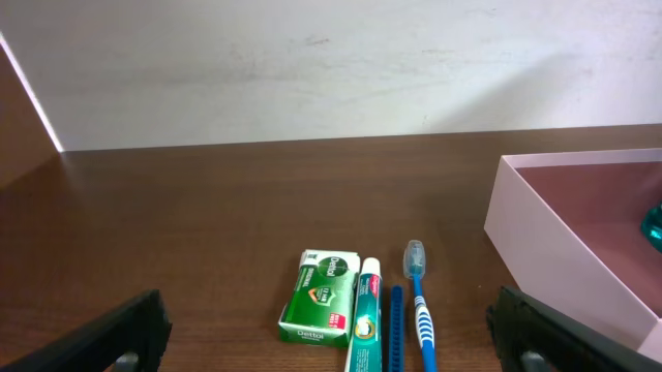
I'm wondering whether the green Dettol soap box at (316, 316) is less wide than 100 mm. yes
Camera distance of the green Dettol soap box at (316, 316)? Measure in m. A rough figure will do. 0.26
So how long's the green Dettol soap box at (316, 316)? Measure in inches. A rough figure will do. 3
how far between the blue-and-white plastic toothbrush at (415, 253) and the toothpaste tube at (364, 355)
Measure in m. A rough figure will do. 0.11
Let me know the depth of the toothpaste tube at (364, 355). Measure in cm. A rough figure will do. 25
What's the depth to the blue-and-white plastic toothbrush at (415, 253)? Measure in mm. 325
